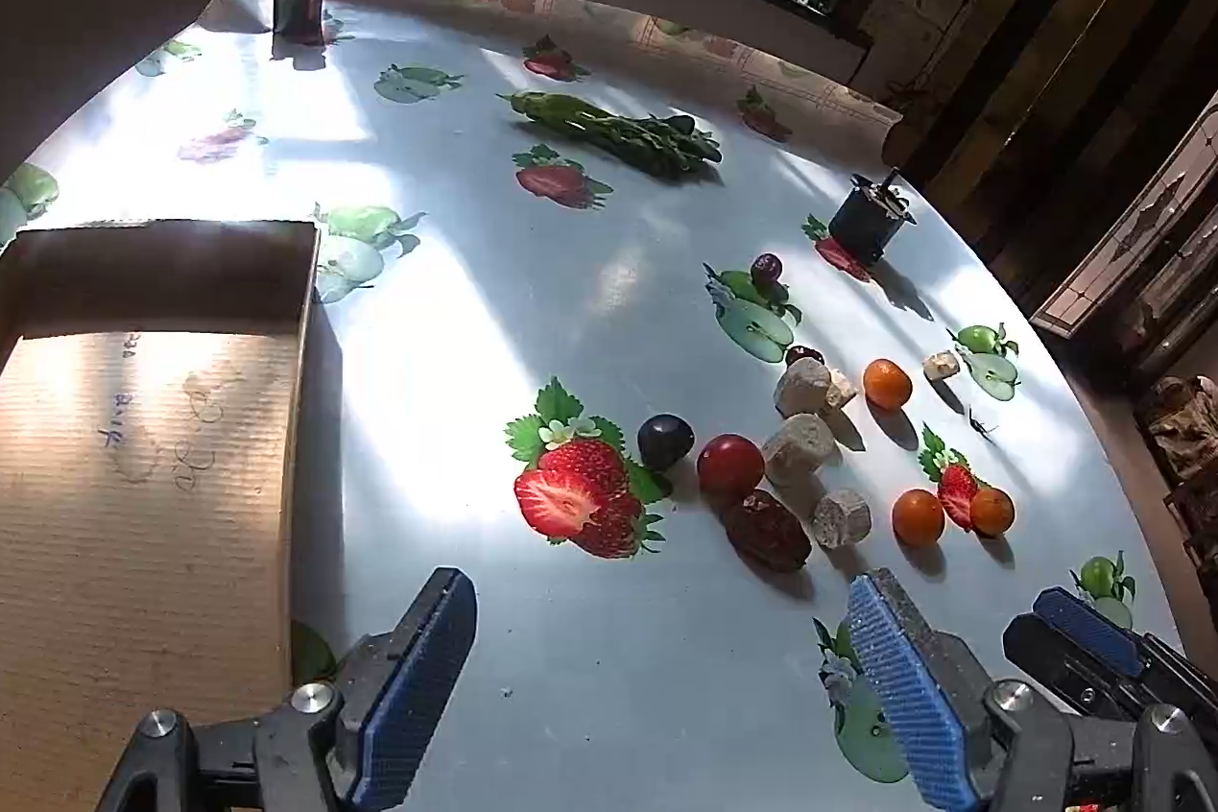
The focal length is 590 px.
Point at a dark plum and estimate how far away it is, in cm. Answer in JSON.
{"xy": [664, 440], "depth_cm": 27.3}
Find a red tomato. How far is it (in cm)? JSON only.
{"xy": [729, 464], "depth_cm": 27.1}
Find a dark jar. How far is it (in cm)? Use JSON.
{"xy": [299, 1], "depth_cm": 40.2}
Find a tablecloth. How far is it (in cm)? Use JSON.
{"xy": [475, 308], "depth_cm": 29.8}
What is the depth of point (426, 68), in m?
0.461
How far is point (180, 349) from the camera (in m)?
0.208
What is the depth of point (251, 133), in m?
0.318
